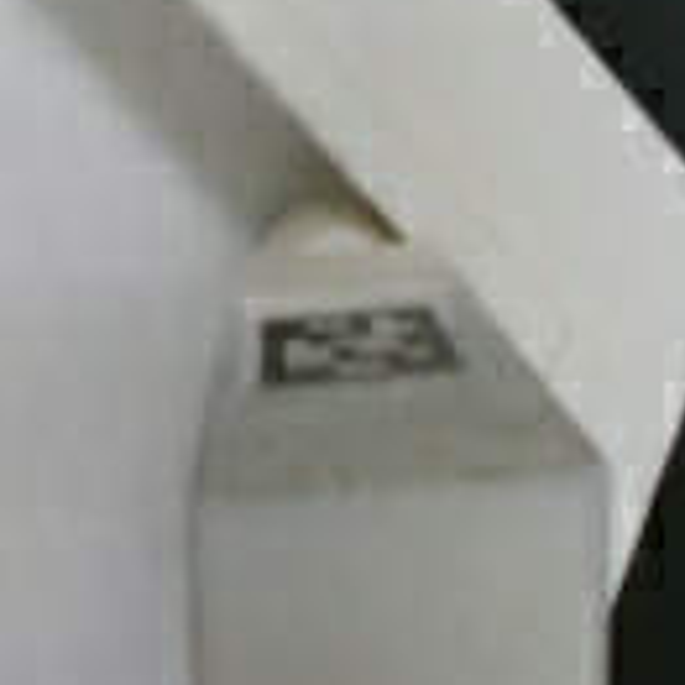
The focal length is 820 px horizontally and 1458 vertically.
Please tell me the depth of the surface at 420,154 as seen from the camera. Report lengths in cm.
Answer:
about 12.3 cm
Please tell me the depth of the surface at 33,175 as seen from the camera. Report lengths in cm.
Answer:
about 14.2 cm
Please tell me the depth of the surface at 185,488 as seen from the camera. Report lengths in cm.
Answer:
about 15.1 cm
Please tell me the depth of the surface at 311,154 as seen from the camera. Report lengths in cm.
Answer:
about 14.6 cm
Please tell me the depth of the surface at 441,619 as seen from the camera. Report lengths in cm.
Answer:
about 6.2 cm
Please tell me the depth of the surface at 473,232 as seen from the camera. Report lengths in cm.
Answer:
about 12.5 cm
